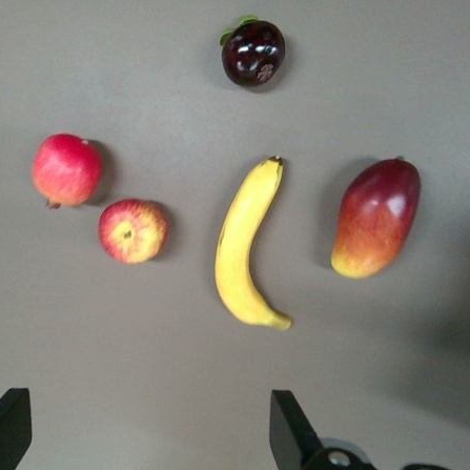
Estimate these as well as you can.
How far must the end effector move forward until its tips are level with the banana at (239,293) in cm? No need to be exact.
29 centimetres ahead.
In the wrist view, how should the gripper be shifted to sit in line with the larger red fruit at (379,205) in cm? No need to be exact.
It needs 20 centimetres to the right and 9 centimetres up.
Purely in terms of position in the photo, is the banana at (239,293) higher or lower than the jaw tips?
In the photo, the banana at (239,293) appears higher than the jaw tips.
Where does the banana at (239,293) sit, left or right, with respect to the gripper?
Right for the banana at (239,293).
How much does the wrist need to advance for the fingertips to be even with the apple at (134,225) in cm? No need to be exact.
28 centimetres.
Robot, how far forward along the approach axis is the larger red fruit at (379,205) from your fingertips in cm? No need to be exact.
Approximately 22 centimetres.
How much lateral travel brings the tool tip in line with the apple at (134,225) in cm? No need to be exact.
It's 3 centimetres to the left.
